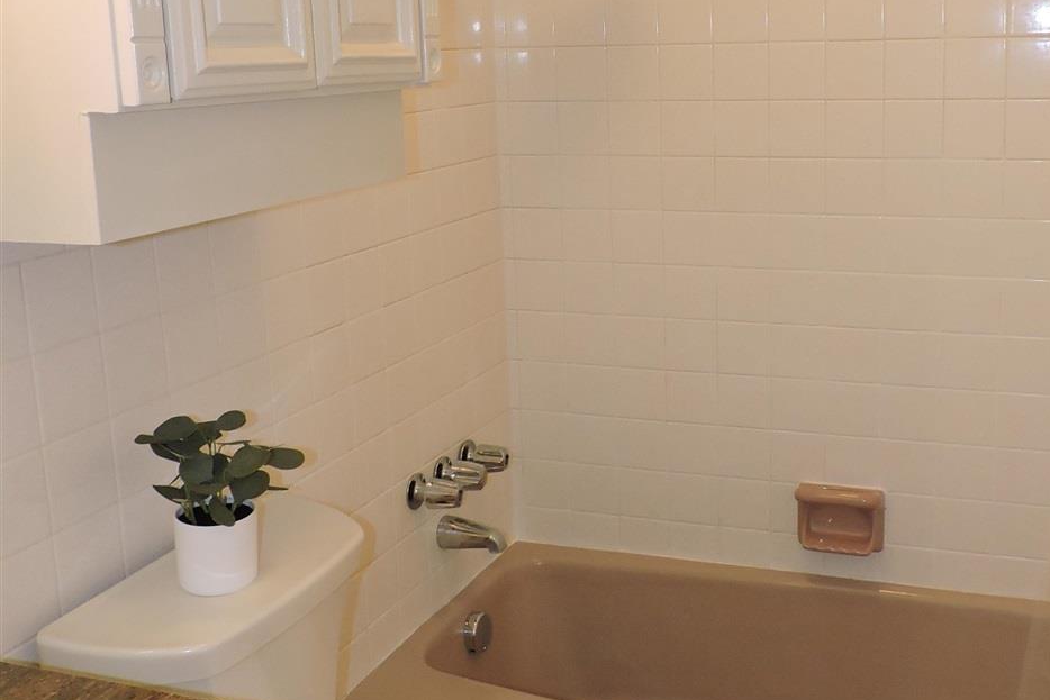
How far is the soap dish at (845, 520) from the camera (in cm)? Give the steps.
Edges: (796, 519), (885, 519)
True size ≈ 17.7 cm
Size in pixels = 885 − 796 = 89 px
Focal length ≈ 1200 px
Distance = focal length × true size / size in pixels = 1200 × 17.7 / 89 = 238.7 cm
